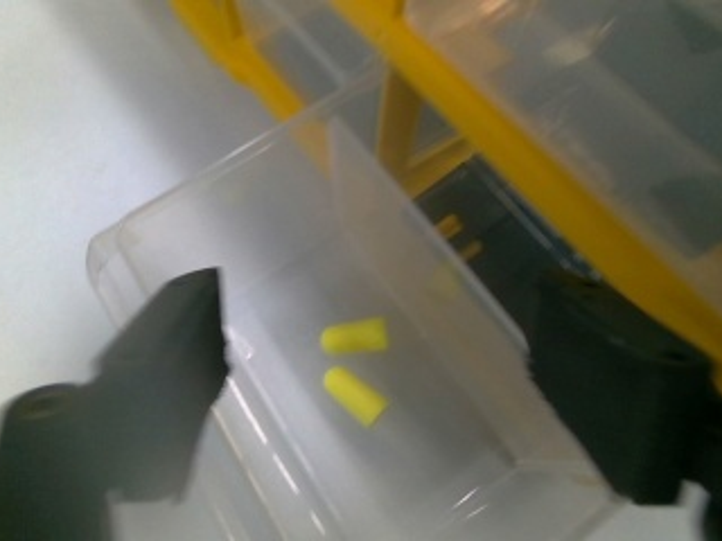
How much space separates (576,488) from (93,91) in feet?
1.005

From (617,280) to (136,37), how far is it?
0.293 m

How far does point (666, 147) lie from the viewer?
91 millimetres

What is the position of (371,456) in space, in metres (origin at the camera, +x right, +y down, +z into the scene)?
(0.004, 0.075, 0.197)

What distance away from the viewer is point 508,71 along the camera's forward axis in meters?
0.110

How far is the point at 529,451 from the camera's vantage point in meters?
0.198

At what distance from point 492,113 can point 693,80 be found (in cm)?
4.2

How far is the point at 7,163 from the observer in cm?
24.6

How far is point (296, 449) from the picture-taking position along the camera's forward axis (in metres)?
0.197

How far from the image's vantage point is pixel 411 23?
0.407 ft

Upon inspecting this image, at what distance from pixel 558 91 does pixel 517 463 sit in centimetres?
14.9

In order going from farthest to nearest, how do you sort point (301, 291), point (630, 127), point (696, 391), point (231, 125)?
1. point (231, 125)
2. point (301, 291)
3. point (630, 127)
4. point (696, 391)

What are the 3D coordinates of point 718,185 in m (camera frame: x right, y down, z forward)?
(0.061, -0.014, 0.087)

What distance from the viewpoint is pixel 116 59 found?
0.899 ft

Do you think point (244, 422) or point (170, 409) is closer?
point (170, 409)

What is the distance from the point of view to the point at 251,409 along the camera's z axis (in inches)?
7.99

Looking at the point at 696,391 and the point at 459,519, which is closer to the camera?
the point at 696,391

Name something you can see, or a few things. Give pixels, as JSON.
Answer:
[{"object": "pulled-out clear drawer", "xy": [195, 237]}]
